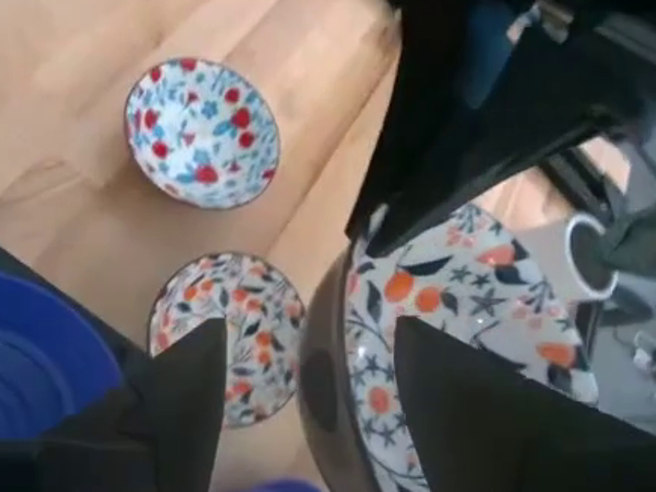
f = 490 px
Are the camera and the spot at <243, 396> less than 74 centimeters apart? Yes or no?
Yes
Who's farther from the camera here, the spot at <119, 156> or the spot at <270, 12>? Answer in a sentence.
The spot at <270, 12> is the farther one.
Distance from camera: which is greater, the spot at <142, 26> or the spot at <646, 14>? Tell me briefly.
The spot at <142, 26>, by depth.
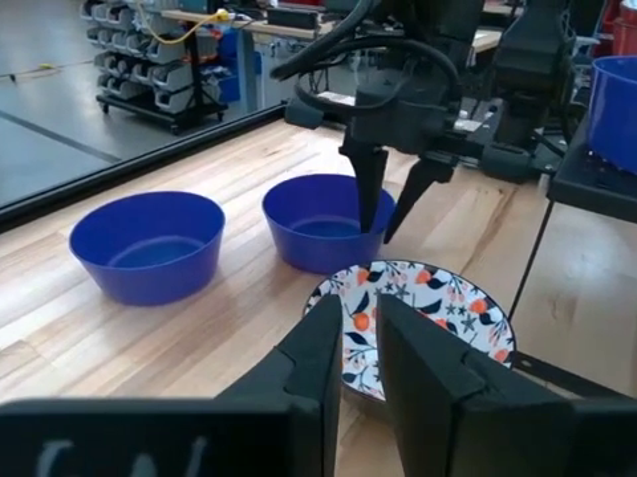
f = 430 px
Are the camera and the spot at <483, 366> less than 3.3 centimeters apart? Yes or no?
No
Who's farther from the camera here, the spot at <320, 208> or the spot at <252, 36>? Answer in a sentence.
The spot at <252, 36> is the farther one.
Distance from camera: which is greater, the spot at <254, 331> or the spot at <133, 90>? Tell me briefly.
The spot at <133, 90>, by depth.
